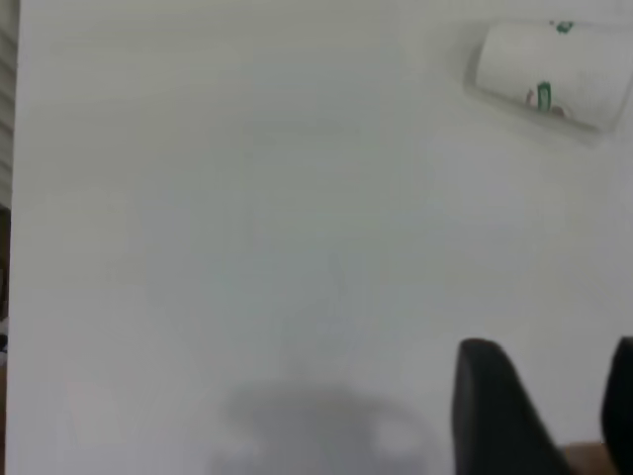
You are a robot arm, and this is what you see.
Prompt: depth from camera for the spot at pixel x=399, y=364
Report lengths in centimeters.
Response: It's about 50.5 cm away.

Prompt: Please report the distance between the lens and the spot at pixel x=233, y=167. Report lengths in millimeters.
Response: 556 mm, roughly.

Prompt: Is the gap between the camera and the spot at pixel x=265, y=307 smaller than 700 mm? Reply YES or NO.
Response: YES

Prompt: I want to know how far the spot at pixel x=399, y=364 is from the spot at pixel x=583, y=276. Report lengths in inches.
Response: Looks like 6.7 in.

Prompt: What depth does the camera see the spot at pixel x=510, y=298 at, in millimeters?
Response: The depth is 512 mm.

